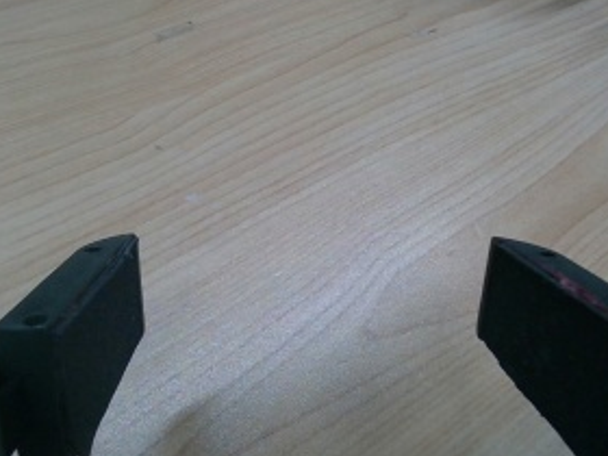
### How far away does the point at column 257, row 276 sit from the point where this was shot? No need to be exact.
About 14 centimeters

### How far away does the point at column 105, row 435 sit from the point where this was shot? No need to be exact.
About 11 centimeters

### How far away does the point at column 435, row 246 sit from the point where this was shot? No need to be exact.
About 15 centimeters

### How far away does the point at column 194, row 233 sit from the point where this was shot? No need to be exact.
About 15 centimeters

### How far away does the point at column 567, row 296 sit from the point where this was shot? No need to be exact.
About 8 centimeters

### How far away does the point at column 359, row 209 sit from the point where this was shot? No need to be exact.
About 16 centimeters

